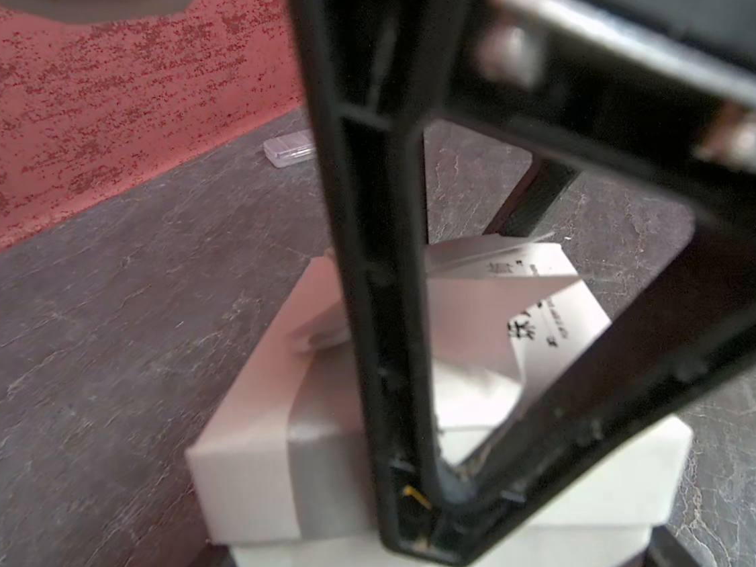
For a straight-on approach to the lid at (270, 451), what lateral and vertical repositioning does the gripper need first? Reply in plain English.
About 2.5cm left and 3.3cm up.
